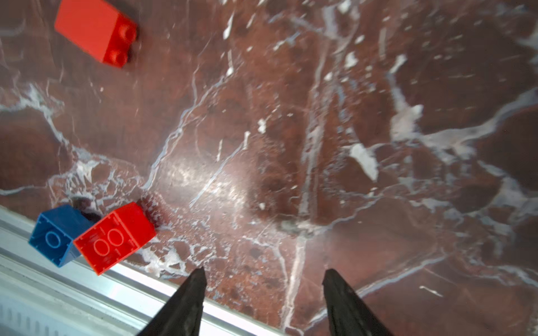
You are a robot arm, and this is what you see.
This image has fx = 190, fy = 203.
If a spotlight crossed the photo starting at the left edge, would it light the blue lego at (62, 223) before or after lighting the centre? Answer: before
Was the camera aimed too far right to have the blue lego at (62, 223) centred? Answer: yes
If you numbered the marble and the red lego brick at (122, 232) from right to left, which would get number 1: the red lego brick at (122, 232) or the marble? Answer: the marble
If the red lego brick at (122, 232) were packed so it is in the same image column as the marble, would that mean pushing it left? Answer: no
